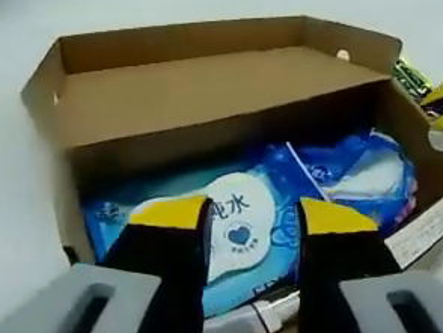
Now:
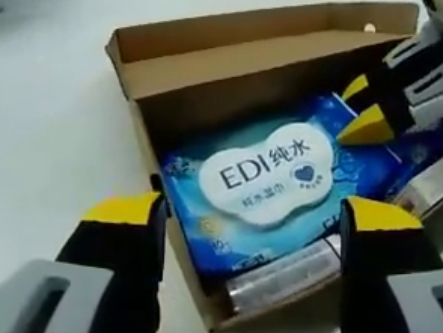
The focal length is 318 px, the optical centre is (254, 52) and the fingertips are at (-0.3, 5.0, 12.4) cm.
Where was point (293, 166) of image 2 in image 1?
[227, 225]
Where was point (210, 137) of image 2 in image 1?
[143, 182]
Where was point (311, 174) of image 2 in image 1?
[246, 236]
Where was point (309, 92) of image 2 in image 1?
[259, 138]
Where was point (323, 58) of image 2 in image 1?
[275, 105]
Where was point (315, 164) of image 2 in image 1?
[252, 226]
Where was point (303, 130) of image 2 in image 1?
[245, 183]
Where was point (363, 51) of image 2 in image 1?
[328, 97]
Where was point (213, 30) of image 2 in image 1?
[169, 42]
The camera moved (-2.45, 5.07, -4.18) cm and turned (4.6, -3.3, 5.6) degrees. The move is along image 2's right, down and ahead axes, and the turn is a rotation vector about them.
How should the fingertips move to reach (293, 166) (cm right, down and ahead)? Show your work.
Match in image 1: (227, 225)
Lens distortion: too large to triangulate
Estimated depth ≈ 23.3 cm
Right of the camera ≈ 3.0 cm
Down from the camera ≈ 8.7 cm
Offset = (right, down, depth) - fingertips = (3.0, 8.7, 23.3) - (-0.3, 5.0, 12.4) = (3.3, 3.7, 10.9) cm
Between the fingers? no
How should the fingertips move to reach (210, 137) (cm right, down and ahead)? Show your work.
Match in image 1: (143, 182)
Lens distortion: too large to triangulate
Estimated depth ≈ 24.7 cm
Right of the camera ≈ -3.6 cm
Down from the camera ≈ 6.8 cm
Offset = (right, down, depth) - fingertips = (-3.6, 6.8, 24.7) - (-0.3, 5.0, 12.4) = (-3.3, 1.8, 12.3) cm
Between the fingers? no
